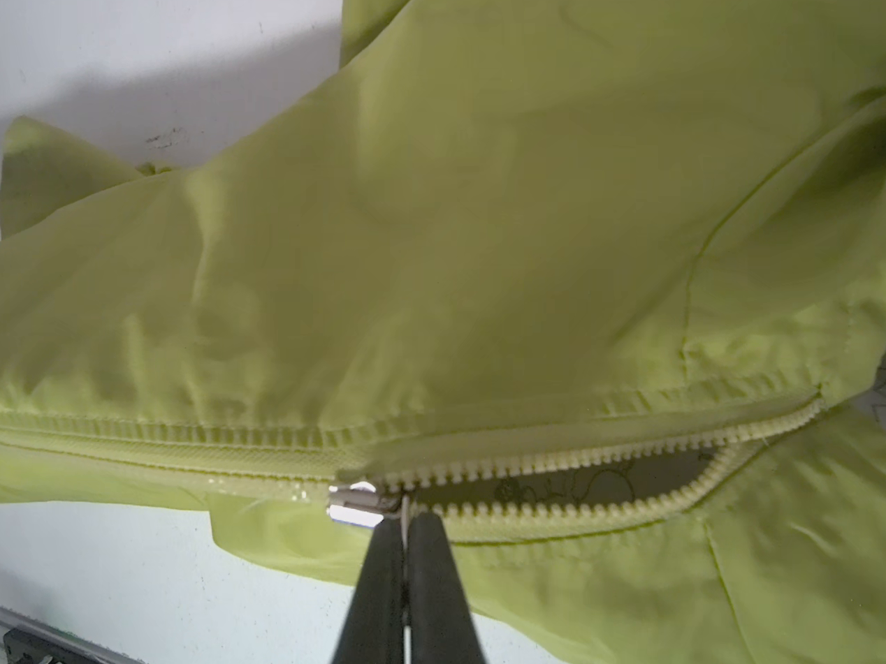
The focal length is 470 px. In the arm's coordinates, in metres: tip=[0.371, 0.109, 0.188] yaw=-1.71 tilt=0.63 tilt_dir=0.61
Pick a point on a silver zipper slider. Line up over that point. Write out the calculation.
Silver zipper slider: at (352, 503)
Going straight down, the gripper lands at: (424, 474)
Offset right in the picture ~ -0.016 m
Offset up in the picture ~ -0.006 m
Picture right, in the arm's axes = (cos(yaw), sin(yaw)) = (cos(-1.71), sin(-1.71)) = (-0.139, -0.990)
Picture up, in the arm's axes = (-sin(yaw), cos(yaw)) = (0.990, -0.139)
Move = offset right * picture right + offset up * picture up = -0.016 * (-0.139, -0.990) + (-0.006) * (0.990, -0.139) = (-0.004, 0.017) m
Target = tip + move = (0.371, 0.109) + (-0.004, 0.017) = (0.367, 0.126) m
Distance to move = sqrt((-0.004)**2 + 0.017**2) = 0.017 m
Lined up before the move (within 0.02 m)? 0.017 < 0.02, so yes
